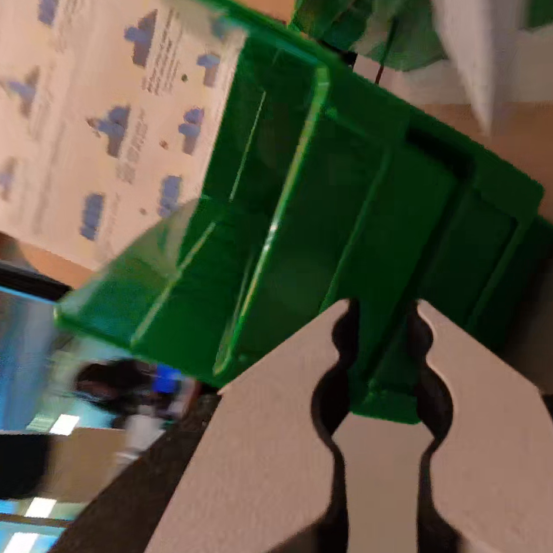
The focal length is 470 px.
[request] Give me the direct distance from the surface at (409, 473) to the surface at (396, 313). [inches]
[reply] The distance is about 3.9 inches.
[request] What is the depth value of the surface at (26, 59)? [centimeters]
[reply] Approximately 58.1 centimeters.
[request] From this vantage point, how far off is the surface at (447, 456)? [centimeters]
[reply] I'd estimate 7.3 centimeters.
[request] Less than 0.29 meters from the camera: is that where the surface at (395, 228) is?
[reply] yes
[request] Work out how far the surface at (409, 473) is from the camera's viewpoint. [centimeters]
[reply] 20.7 centimeters from the camera.
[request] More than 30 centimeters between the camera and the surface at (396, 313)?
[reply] no
